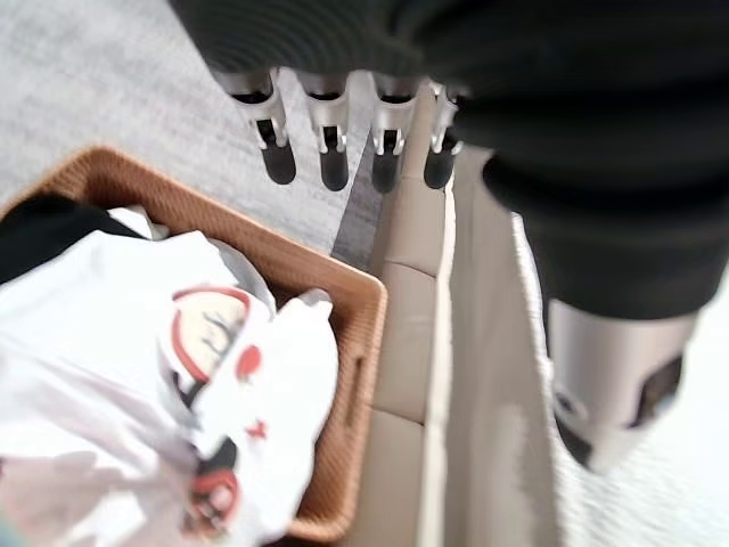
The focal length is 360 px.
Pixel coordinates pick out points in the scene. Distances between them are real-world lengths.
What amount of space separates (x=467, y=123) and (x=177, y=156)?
2.200 feet

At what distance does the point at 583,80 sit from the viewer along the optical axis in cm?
4.7

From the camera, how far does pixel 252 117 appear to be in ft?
0.425

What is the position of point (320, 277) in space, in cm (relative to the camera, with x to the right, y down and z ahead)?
(-6.8, -2.2, 46.7)

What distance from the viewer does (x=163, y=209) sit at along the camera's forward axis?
41.3 cm

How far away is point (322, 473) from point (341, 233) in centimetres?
45.0

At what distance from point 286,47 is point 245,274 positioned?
0.370m

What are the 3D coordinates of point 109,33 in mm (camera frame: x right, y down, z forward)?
(-490, -487, 662)

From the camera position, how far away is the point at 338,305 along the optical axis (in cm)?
48.6

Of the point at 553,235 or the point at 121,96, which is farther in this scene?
the point at 121,96

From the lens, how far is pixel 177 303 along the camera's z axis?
1.070ft

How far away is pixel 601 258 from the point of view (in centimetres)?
6.1

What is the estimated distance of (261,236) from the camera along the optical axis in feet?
1.428

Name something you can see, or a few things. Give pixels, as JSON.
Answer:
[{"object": "wicker basket", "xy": [343, 343]}]

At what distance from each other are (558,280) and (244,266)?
39.7cm

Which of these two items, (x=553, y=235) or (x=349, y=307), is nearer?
(x=553, y=235)

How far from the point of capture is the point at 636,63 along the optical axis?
1.70 inches

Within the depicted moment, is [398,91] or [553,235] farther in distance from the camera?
[398,91]
